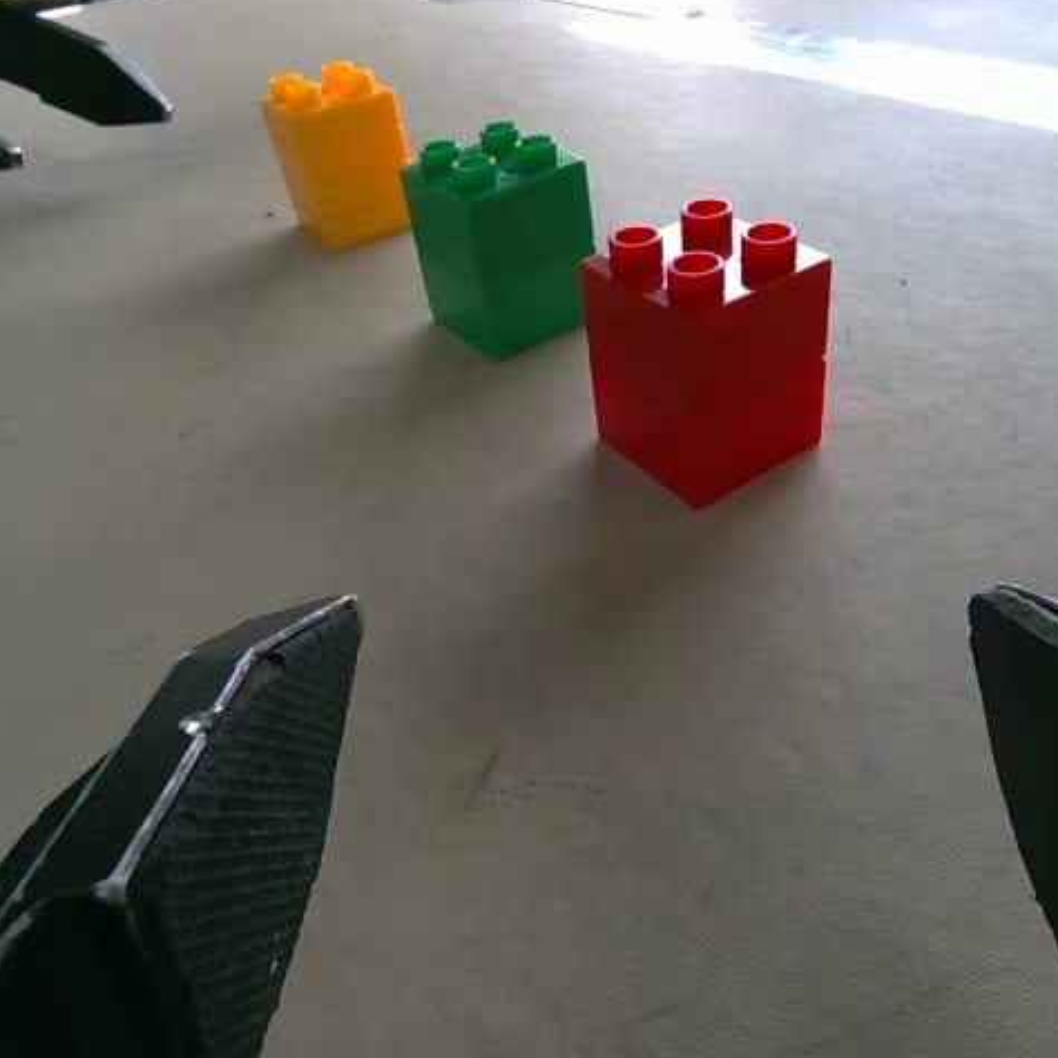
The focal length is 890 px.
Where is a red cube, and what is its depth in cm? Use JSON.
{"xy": [708, 309], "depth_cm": 14.2}
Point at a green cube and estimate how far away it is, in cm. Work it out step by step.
Position in the image: (501, 210)
Endpoints: (484, 132), (531, 345)
Apparent span = sqrt((531 - 484)^2 + (345 - 132)^2) = 218 px
True span: about 5.1 cm
Distance from the camera = focal length * true span / apparent span = 890 * 5.1 / 218 = 20.8 cm
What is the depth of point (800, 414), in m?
0.165
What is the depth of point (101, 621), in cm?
15.8
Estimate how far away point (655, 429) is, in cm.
16.4
